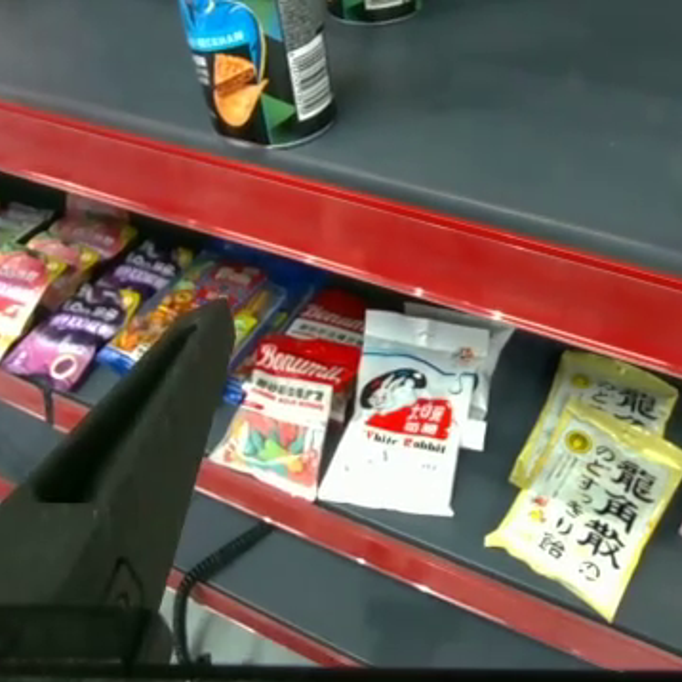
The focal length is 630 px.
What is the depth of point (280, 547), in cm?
100.9
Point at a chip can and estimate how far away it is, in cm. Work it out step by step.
Location: (258, 48)
Opposite edges: (197, 77), (326, 64)
Size in the image = √((326 - 197)² + (77 - 64)²) = 130 px
Physical size ≈ 5.9 cm
Distance from the camera = focal length × physical size / size in the image = 630 × 5.9 / 130 = 28.6 cm
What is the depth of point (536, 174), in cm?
29.1
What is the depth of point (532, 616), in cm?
58.5
